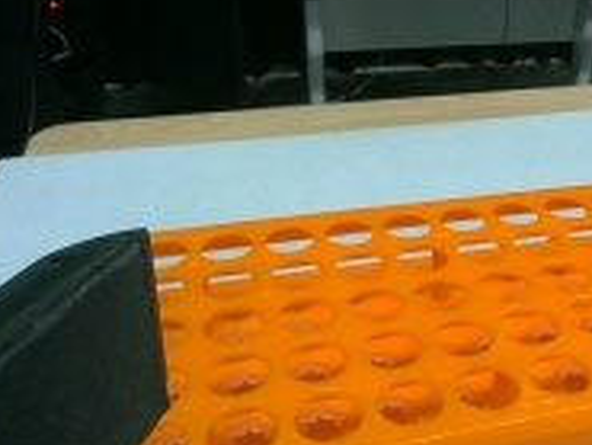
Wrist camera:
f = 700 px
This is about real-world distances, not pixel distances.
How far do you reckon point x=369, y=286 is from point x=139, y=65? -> About 1.87m
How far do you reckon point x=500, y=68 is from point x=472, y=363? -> About 2.27m
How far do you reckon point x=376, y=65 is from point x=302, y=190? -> About 1.98m
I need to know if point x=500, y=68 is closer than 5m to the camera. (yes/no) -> Yes
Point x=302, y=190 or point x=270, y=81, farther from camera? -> Point x=270, y=81
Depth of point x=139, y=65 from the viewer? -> About 2.00m
